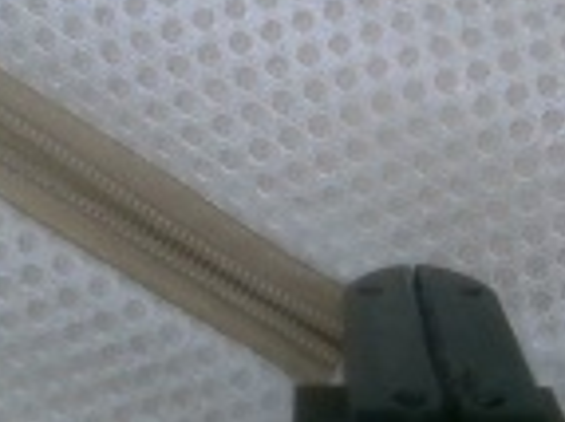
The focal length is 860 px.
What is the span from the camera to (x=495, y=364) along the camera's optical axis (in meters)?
0.074

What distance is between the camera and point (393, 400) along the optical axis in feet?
0.233

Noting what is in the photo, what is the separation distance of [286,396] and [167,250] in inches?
0.81

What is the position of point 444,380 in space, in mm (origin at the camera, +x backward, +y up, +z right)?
(-73, -15, 14)

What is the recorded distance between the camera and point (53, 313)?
0.311 feet

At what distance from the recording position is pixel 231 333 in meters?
0.093

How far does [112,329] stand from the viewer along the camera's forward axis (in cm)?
9.4

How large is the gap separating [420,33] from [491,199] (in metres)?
0.020

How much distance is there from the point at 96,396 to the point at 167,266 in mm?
16

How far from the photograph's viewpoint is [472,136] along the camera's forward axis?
0.300 feet

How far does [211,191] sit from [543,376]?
0.041m

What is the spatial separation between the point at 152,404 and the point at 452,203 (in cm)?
3.9

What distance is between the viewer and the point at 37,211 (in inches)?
3.86

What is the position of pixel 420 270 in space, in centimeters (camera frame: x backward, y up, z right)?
(-9.0, -0.6, 1.5)

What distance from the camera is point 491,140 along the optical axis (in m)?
0.091

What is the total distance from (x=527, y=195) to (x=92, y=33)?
5.1cm

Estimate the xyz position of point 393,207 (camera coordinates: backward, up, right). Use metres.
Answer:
(-0.093, 0.000, 0.012)

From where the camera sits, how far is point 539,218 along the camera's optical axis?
0.089 metres
